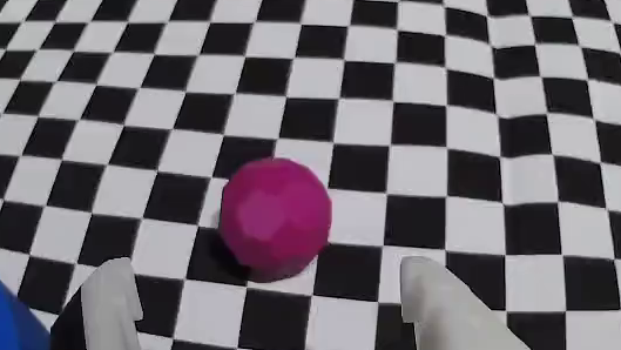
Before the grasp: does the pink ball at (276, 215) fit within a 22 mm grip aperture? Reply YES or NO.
NO
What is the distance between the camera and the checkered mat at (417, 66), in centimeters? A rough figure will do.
Somewhere near 25 cm.
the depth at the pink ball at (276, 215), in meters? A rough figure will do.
Close to 0.17 m.
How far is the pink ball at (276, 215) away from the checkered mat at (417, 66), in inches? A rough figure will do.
About 4 in, straight-line.
